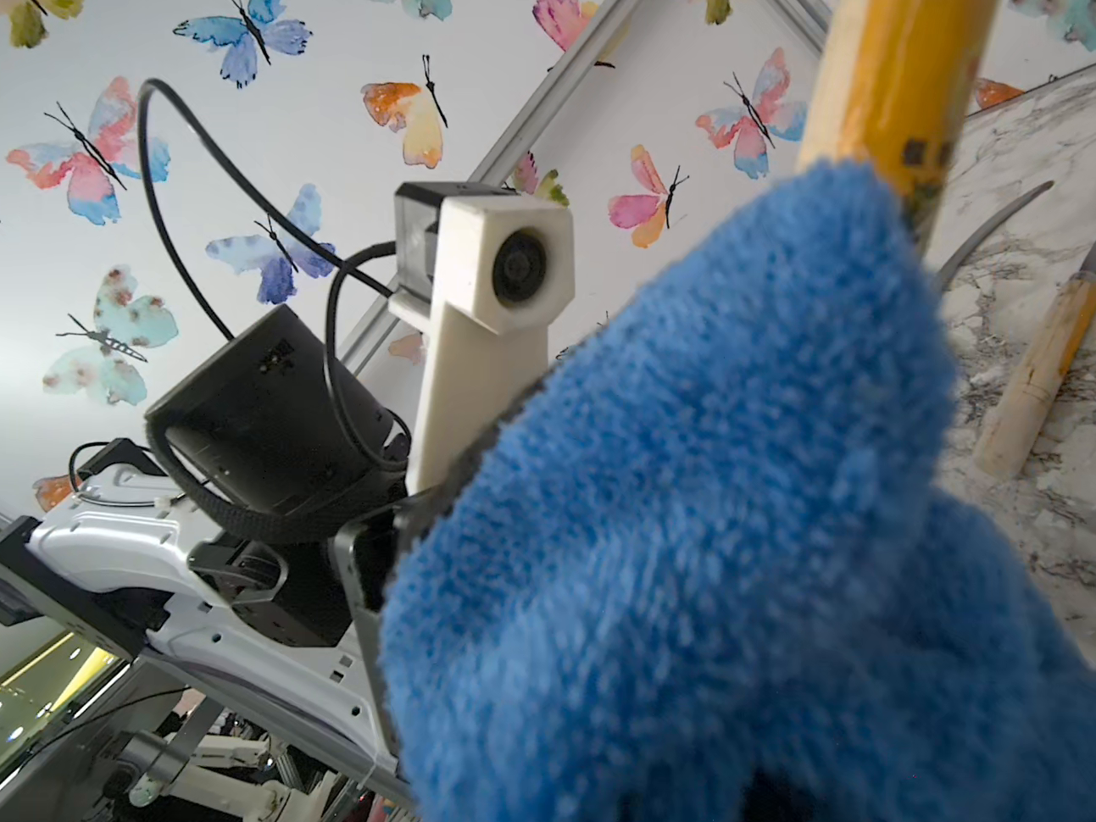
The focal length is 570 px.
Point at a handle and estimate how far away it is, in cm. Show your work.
Pixel: (1015, 419)
Edge pixels: (989, 474), (1084, 272)
Apparent span = √((1084 - 989)² + (474 - 272)²) = 223 px
Real span ≈ 13.7 cm
Distance from the camera = focal length × real span / apparent span = 570 × 13.7 / 223 = 35.0 cm
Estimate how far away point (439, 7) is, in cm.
68.0
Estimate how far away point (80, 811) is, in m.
0.634
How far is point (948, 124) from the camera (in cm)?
7.4
